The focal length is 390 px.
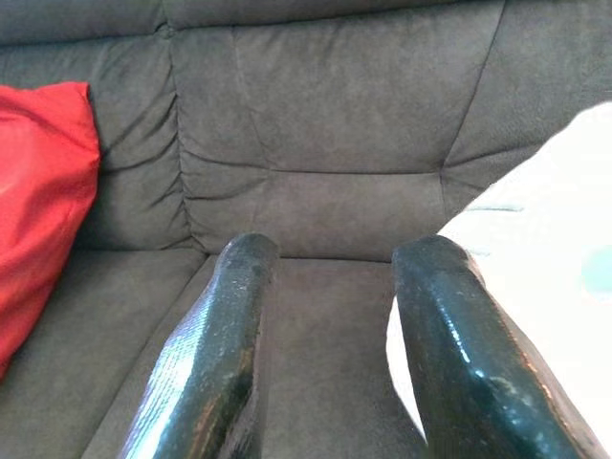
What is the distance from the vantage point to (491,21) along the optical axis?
0.434 metres

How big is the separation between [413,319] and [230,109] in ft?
1.635

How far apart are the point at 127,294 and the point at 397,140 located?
42.1 cm

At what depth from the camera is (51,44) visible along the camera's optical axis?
57.2cm

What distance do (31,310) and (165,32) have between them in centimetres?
40.5

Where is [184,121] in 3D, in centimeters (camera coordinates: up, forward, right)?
(15.3, 56.1, -18.1)

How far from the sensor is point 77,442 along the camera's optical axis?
38.6 cm

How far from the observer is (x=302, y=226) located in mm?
549

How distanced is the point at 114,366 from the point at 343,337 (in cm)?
26.8

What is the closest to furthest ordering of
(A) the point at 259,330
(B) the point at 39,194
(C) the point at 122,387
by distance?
1. (A) the point at 259,330
2. (C) the point at 122,387
3. (B) the point at 39,194

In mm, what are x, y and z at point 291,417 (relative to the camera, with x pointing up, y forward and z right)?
(-180, 366, -17)

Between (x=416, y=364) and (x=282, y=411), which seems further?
(x=282, y=411)

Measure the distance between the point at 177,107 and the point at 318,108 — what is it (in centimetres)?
21.4

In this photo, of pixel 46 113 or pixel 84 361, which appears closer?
pixel 84 361

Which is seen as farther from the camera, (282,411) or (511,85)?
(511,85)

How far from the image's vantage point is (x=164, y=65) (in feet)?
1.795

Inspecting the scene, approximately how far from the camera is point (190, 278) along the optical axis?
58.5 centimetres

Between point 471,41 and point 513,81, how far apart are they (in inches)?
2.60

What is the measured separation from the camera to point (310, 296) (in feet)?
1.629

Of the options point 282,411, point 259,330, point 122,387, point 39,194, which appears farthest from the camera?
point 39,194

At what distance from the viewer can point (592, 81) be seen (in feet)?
1.383

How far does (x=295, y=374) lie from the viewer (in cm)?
40.2

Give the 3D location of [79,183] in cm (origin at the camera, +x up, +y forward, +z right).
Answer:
(6.3, 55.0, -32.7)
